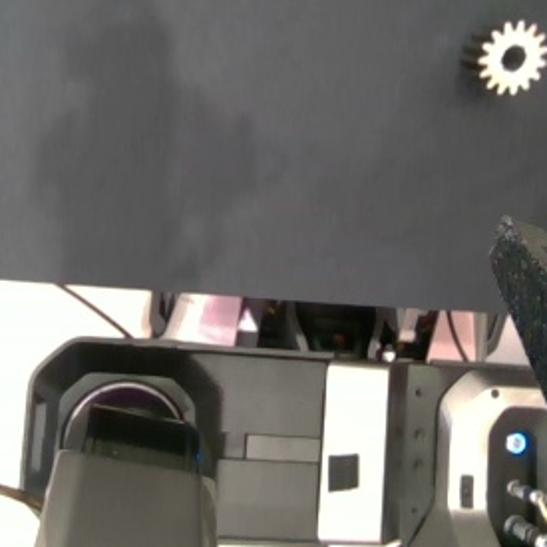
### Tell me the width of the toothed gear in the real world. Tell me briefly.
Approximately 0.04 meters.

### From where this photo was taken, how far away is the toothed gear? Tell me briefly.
Depth: 0.38 meters.

